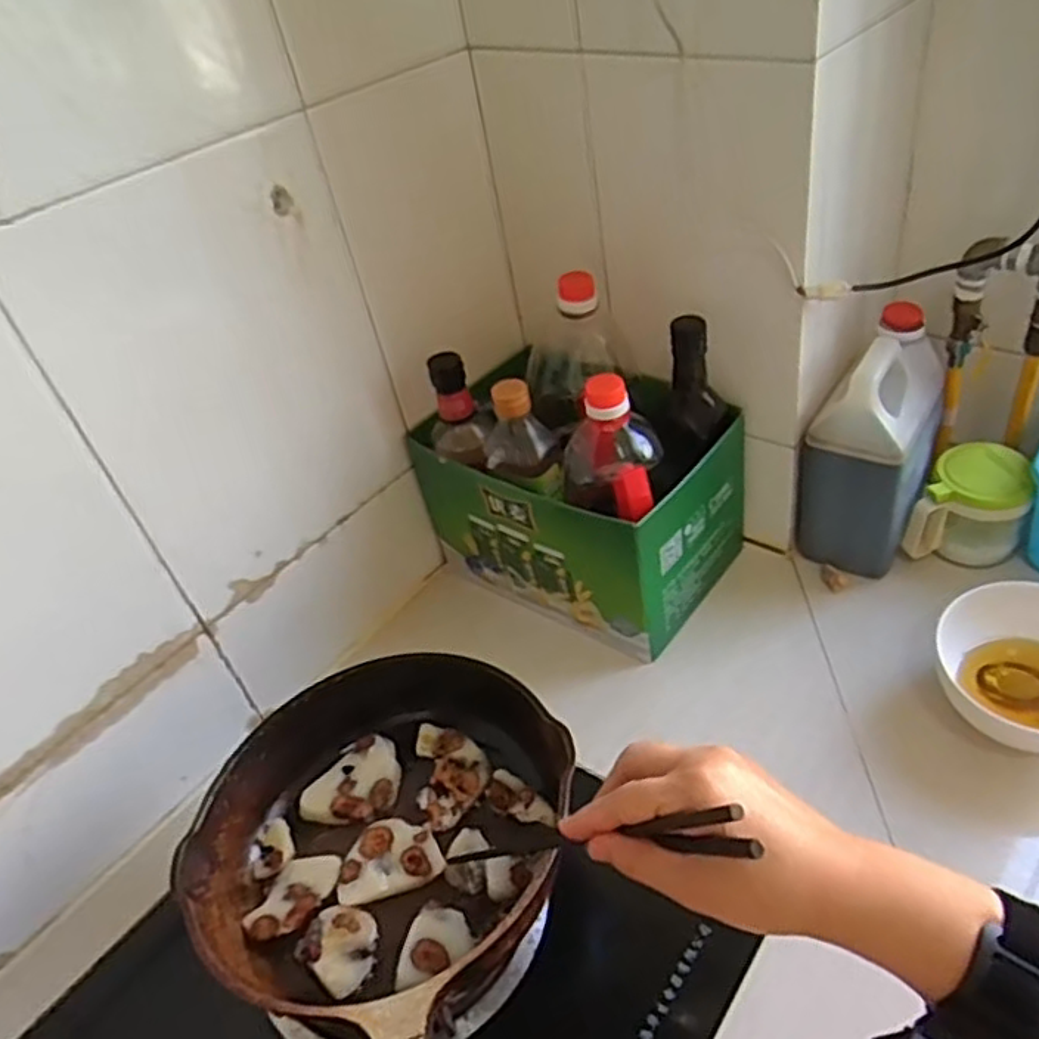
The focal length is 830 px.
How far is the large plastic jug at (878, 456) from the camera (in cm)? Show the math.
Opposite edges: (921, 308), (821, 565)
True size ≈ 26.5 cm
Size in the image = √((921 - 821)² + (565 - 308)²) = 276 px
Depth = focal length × true size / size in the image = 830 × 26.5 / 276 = 79.7 cm
